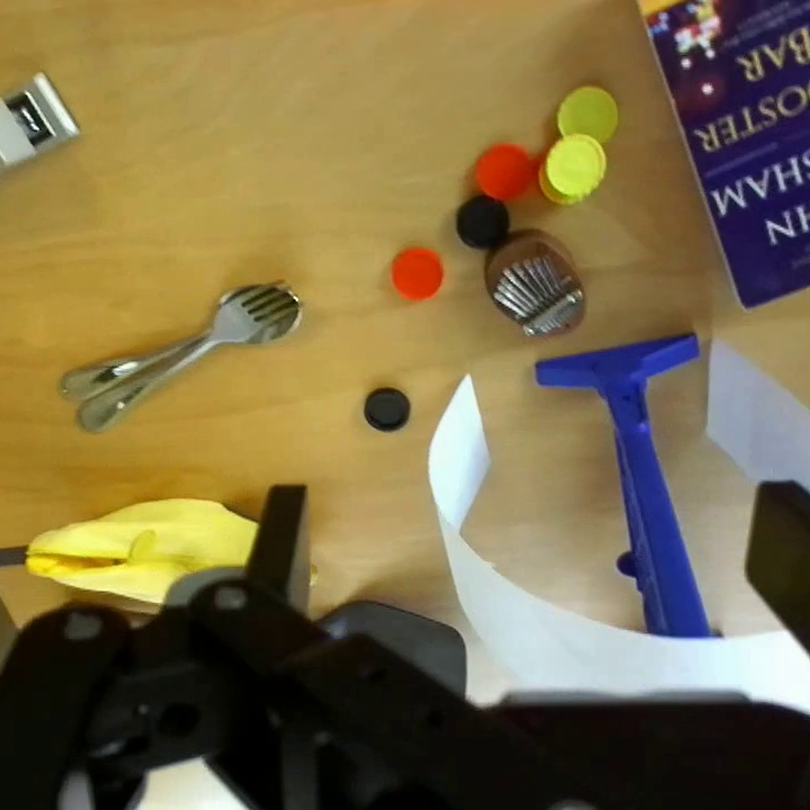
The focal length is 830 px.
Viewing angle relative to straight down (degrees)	31
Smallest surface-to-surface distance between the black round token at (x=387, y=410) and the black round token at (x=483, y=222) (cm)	11.5
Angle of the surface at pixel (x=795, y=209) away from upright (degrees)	89
